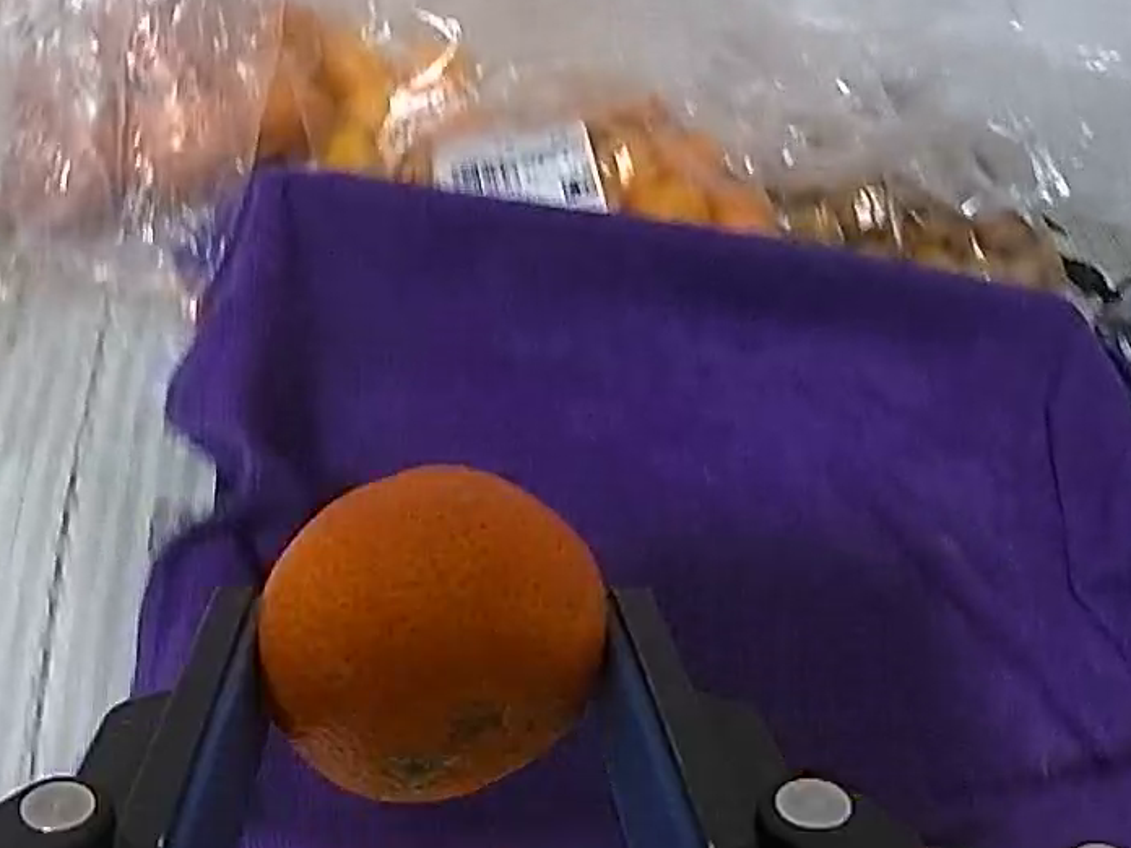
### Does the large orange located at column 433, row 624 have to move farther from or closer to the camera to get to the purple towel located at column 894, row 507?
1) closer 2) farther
2

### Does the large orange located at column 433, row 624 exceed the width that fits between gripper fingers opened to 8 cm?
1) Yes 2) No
2

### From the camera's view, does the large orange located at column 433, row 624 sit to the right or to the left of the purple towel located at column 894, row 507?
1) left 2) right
1

